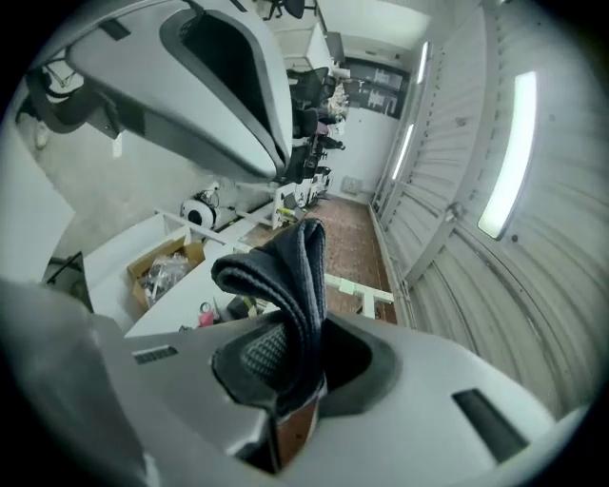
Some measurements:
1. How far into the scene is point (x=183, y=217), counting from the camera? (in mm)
about 1180 mm
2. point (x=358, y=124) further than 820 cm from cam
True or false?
false
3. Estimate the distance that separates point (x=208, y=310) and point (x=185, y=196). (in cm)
about 120.7 cm
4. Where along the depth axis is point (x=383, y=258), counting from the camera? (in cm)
about 216.7 cm
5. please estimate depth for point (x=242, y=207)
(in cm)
about 232.3 cm
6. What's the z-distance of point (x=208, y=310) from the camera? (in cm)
about 68.3 cm
